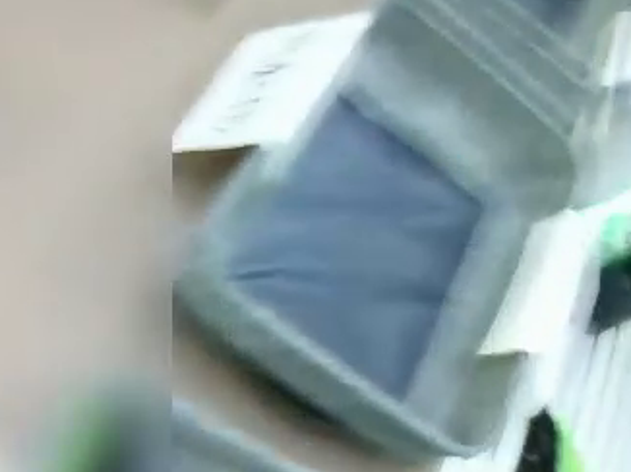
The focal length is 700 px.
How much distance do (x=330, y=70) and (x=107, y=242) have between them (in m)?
0.184

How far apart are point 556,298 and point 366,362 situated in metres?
0.142

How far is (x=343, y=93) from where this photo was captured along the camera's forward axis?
0.580 m

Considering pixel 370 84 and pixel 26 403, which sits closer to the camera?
pixel 26 403

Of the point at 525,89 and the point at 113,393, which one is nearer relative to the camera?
the point at 113,393

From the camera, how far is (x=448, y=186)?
1.947 feet

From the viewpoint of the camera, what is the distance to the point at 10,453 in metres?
0.370

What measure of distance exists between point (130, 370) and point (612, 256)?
0.592m

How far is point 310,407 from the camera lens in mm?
466

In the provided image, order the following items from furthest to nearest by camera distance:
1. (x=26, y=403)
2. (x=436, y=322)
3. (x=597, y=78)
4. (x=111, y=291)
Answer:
(x=597, y=78) → (x=436, y=322) → (x=111, y=291) → (x=26, y=403)

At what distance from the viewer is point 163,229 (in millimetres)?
472

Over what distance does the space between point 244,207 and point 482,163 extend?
0.894 ft

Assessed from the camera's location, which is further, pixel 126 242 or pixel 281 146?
pixel 126 242

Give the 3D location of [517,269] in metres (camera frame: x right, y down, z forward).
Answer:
(0.151, 0.025, 0.509)

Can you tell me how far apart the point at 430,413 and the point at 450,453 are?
0.059 metres

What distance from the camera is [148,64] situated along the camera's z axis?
52.0 centimetres

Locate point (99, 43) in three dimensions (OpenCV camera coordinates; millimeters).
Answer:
(-164, -149, 509)

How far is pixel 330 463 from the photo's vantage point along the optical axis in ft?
1.495

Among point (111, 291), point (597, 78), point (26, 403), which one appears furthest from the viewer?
point (597, 78)

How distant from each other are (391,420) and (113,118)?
0.937 ft

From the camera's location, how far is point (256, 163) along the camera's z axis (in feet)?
1.318

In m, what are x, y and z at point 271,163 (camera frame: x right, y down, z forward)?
(-0.025, -0.042, 0.407)

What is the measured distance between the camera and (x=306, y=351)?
376mm
